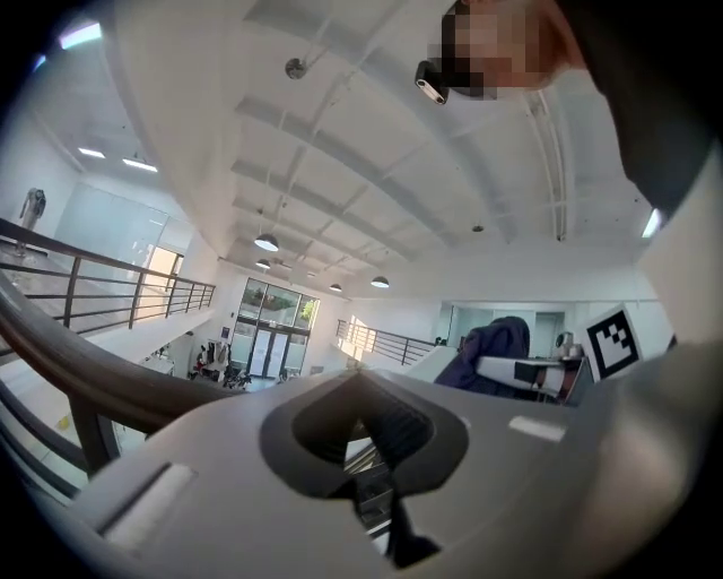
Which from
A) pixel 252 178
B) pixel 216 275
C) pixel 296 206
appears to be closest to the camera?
pixel 252 178

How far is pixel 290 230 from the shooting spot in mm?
4568

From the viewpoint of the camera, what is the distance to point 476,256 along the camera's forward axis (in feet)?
11.73

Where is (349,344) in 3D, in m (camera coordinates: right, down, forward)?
(-0.402, 2.057, 6.500)

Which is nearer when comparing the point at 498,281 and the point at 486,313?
the point at 498,281

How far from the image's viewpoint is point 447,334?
199.62 inches

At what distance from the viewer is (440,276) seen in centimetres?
423.3

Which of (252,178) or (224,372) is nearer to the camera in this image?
(252,178)

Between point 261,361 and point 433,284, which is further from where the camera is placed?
point 261,361

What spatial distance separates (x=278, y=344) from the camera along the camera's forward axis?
22.194 feet

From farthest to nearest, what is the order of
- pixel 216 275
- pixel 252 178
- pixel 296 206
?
pixel 216 275 > pixel 296 206 > pixel 252 178

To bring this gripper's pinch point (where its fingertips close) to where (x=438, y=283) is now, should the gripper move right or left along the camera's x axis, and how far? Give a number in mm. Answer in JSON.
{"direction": "right", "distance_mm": 2032}

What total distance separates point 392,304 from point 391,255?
1.66 meters

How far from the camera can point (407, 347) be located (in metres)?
4.69

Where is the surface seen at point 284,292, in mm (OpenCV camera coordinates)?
(-3178, 39, 6871)

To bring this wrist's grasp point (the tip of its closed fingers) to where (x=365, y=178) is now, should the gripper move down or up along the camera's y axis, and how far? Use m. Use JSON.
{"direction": "up", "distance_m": 1.942}

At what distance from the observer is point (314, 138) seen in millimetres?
2057

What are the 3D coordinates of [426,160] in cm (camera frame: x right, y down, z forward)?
(98.6, -195.3, 210.2)

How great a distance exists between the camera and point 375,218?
395.5 cm

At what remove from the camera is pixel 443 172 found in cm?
222.8

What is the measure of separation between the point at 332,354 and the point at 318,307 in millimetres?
2268

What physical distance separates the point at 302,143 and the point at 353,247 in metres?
3.52

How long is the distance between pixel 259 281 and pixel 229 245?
1.77 meters

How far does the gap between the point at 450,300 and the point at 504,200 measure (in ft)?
8.12

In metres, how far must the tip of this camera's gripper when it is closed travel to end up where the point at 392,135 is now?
2.83

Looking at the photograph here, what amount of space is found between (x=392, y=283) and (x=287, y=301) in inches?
173.84

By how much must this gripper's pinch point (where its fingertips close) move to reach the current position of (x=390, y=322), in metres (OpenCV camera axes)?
(0.996, 0.992, 5.487)
